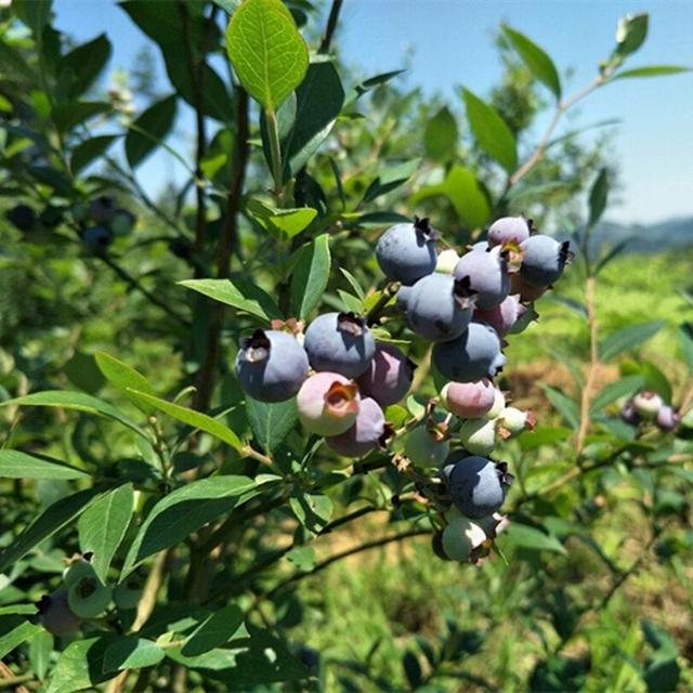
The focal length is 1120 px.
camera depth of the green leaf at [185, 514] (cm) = 25.4
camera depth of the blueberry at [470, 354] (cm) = 24.0
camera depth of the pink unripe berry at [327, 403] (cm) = 23.1
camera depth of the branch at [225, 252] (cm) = 36.6
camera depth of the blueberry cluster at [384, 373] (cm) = 24.6
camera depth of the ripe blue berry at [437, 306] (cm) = 23.4
